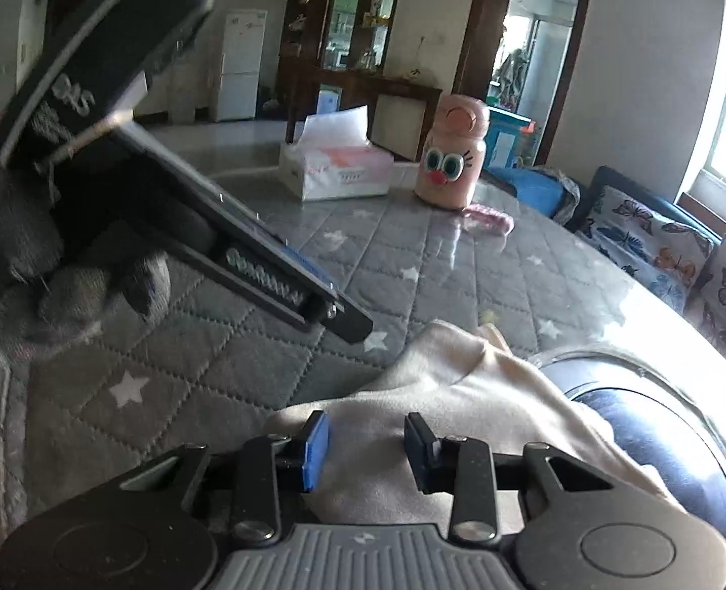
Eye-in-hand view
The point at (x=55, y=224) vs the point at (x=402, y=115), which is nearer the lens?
The point at (x=55, y=224)
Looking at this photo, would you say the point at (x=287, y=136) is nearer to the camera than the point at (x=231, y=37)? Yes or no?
Yes
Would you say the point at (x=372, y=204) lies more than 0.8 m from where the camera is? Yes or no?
No
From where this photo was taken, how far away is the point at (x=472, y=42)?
2.11 m
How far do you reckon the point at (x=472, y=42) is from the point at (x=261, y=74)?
2.97 m
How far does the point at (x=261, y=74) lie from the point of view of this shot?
4.05 m
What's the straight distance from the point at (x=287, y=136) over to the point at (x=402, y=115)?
0.96 m
